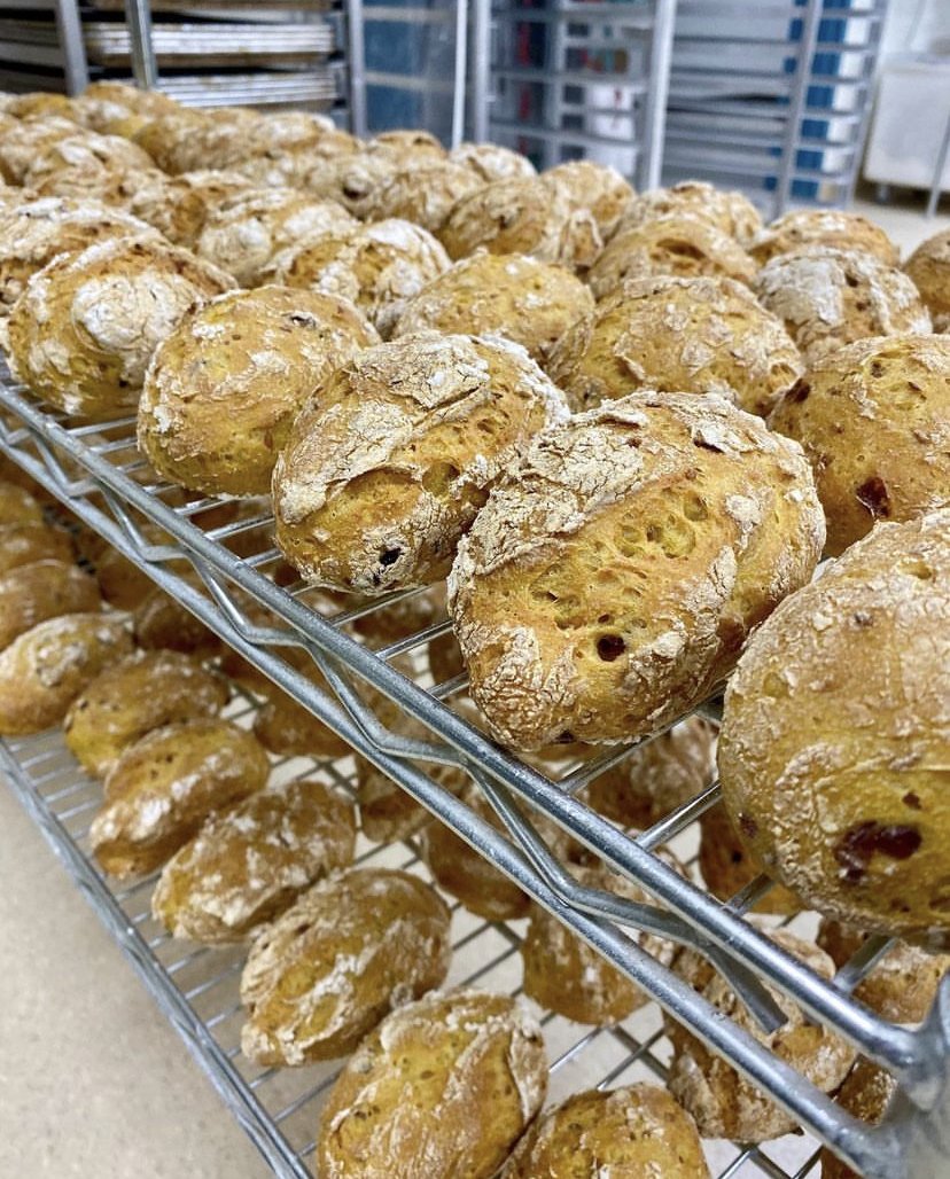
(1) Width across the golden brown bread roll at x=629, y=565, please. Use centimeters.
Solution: I'd put it at 8.1 cm.
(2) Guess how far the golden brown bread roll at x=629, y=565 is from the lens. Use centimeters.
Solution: Maybe 38.9 cm.
